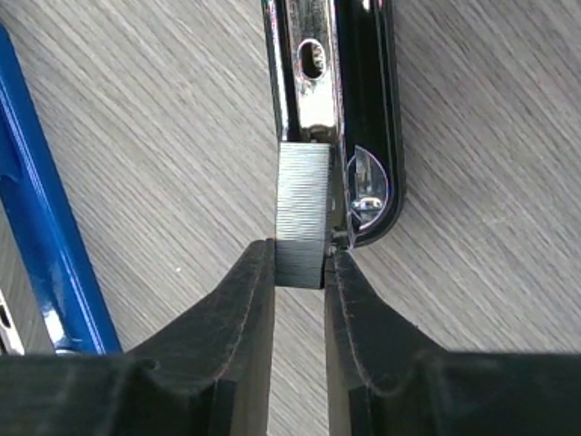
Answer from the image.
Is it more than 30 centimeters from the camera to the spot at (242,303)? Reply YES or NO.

NO

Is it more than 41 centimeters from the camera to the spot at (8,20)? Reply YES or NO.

NO

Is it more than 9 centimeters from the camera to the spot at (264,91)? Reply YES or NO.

YES

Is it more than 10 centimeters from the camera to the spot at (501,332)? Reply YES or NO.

YES

